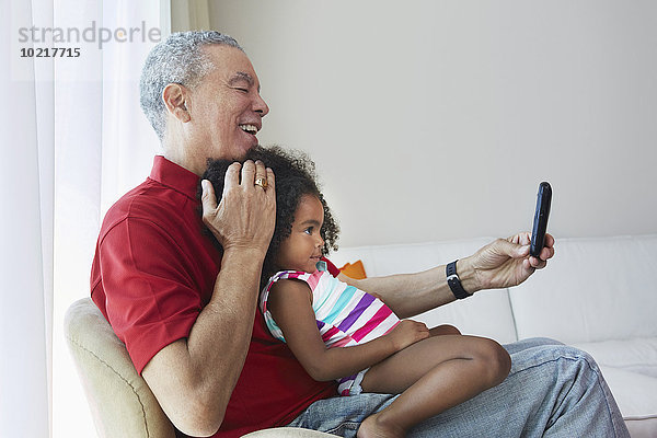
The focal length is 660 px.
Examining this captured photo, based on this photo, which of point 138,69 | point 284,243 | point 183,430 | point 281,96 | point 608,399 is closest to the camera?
point 183,430

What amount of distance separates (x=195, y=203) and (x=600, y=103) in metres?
2.92

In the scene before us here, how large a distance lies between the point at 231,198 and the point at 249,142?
0.27 meters

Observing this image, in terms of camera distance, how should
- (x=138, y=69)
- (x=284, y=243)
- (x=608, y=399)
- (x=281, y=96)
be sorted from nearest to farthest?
(x=608, y=399), (x=284, y=243), (x=138, y=69), (x=281, y=96)

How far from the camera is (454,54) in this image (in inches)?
136

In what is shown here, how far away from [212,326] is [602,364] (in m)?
2.05

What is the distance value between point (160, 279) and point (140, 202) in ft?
0.70

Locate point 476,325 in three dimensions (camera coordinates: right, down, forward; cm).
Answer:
(64, 46, 283)

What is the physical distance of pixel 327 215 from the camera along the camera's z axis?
5.31 ft

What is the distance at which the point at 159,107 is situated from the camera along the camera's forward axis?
1.43 m

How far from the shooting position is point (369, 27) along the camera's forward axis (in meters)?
3.39

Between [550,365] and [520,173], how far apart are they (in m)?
2.40

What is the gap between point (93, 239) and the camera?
1515 mm

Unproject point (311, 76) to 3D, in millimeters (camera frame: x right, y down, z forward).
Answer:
(-87, -730, 3350)

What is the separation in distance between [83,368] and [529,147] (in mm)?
2911

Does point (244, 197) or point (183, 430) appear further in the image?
point (244, 197)

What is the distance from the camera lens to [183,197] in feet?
4.19

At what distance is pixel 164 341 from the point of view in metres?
0.96

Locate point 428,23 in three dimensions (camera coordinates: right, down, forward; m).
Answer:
(0.52, -1.02, 3.43)

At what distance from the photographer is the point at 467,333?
280 cm

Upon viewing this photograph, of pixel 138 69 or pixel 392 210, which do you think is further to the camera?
pixel 392 210

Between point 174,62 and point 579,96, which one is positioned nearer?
point 174,62

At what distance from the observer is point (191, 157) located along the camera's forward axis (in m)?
1.38
